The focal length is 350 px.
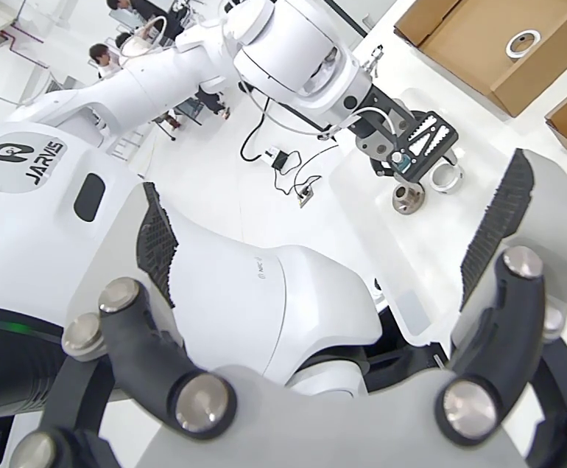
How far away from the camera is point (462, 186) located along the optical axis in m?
0.46

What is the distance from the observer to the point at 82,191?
1.256 feet

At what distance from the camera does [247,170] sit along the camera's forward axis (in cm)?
312.5

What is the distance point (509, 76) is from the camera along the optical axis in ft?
1.23

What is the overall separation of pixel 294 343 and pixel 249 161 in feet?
9.08

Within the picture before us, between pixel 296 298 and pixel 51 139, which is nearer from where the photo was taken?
pixel 51 139

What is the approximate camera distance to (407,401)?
6.4 cm

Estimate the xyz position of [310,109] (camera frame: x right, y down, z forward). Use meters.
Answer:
(0.024, -0.134, 0.376)

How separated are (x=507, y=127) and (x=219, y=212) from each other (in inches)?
117.70

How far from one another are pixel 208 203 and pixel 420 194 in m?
3.17

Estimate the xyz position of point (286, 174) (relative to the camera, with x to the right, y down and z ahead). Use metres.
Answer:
(-0.007, -0.417, 2.548)

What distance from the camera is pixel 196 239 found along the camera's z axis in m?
0.50

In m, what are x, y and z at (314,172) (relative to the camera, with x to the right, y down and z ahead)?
(0.172, -0.387, 2.267)

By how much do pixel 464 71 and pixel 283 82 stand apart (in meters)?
0.36

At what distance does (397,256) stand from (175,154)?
4648mm

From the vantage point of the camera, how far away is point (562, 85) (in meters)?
0.38

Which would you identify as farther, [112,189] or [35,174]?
[112,189]

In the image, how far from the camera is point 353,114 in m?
0.36

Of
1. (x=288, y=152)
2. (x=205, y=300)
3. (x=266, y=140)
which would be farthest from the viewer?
(x=266, y=140)

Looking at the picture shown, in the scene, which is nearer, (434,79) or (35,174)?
(35,174)

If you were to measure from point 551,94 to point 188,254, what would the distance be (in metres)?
0.51

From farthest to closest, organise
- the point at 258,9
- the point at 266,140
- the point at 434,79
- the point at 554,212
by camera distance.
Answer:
the point at 266,140, the point at 434,79, the point at 258,9, the point at 554,212

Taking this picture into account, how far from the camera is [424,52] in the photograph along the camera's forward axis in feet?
2.00
